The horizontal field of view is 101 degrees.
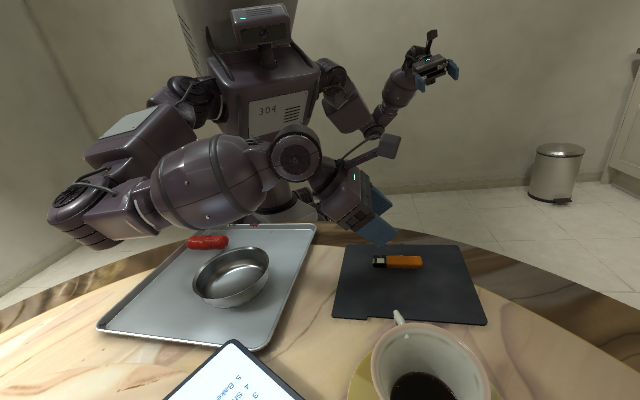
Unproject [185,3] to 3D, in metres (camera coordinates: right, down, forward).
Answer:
(-0.330, -0.482, 0.648)

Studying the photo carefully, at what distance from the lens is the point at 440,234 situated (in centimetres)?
174.7

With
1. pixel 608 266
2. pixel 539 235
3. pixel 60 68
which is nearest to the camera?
pixel 608 266

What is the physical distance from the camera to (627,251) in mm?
1382

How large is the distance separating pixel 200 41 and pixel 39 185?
2417 mm

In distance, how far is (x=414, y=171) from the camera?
2.237m

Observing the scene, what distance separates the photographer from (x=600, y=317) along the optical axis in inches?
12.98

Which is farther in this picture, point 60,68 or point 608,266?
point 60,68

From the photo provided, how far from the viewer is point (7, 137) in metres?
1.961

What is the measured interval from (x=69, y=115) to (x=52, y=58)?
1.549ft

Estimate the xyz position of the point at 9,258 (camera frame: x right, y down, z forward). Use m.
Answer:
(-2.268, 0.427, 1.930)

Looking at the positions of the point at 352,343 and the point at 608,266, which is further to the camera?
the point at 608,266

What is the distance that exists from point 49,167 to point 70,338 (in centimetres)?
260.8

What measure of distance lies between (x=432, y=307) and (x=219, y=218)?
0.322 m

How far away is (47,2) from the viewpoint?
2.081 meters

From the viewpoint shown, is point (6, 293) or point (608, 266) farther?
point (6, 293)

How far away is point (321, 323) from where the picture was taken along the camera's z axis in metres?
0.384

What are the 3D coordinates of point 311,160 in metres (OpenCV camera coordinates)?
(-0.011, -0.051, 0.343)

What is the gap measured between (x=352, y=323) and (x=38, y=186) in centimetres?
290.9

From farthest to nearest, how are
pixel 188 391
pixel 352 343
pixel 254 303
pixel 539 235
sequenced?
pixel 539 235, pixel 254 303, pixel 352 343, pixel 188 391

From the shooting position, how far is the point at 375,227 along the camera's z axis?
378 mm

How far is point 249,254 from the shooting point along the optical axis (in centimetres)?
51.9

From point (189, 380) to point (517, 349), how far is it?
1.245 feet
